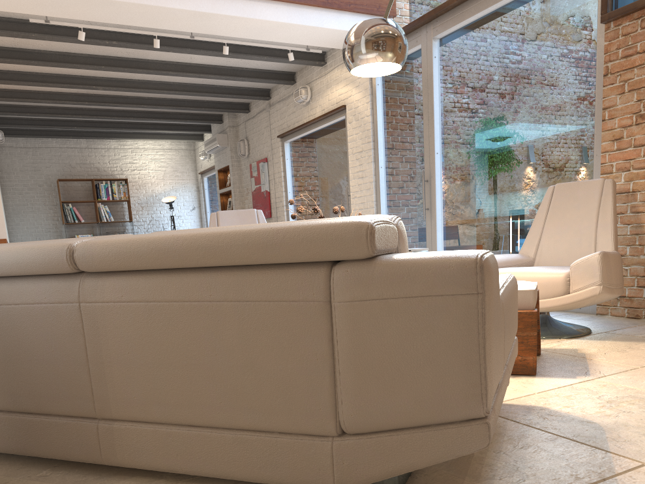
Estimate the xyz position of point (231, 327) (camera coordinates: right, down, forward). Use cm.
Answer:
(-24, 22, 148)

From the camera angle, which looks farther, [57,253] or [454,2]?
[454,2]

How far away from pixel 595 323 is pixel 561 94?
1872 mm

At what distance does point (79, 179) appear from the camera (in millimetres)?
11715

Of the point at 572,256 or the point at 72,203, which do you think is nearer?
the point at 572,256

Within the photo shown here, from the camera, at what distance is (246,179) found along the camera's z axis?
34.7 feet

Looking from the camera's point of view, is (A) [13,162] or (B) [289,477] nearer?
(B) [289,477]

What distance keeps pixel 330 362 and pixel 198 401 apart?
0.42 meters

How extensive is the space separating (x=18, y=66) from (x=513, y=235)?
6345 millimetres

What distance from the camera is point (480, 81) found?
5.53m

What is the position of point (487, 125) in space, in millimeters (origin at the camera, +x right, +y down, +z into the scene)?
(1500, -1032, 5463)

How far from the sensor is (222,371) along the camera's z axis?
150 centimetres

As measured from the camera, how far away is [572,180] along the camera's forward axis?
15.2 feet

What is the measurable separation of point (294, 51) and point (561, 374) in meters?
5.99

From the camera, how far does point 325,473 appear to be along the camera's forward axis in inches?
54.7

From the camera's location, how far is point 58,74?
7.97 m

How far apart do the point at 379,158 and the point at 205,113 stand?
192 inches

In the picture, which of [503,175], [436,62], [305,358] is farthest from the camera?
[436,62]

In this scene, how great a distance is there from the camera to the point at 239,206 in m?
10.7

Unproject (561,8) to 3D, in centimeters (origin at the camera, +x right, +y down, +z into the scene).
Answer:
(183, -175, 476)

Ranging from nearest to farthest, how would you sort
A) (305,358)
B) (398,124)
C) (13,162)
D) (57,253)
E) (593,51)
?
(305,358), (57,253), (593,51), (398,124), (13,162)

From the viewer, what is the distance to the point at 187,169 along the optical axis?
13.1 m

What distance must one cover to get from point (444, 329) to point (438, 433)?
0.83ft
